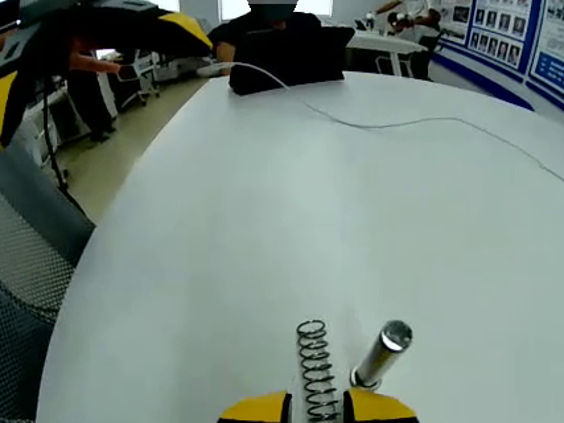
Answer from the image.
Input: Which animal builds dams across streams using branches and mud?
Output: The beaver
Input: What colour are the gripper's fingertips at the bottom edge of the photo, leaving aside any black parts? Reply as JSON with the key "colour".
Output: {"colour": "yellow"}
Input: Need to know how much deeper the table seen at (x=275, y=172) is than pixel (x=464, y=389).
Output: 158 mm.
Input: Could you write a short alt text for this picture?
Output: A gripper holds a coiled metal spring beside a small shiny cylinder, with people in the background.
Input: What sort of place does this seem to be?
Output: An indoor office or lab
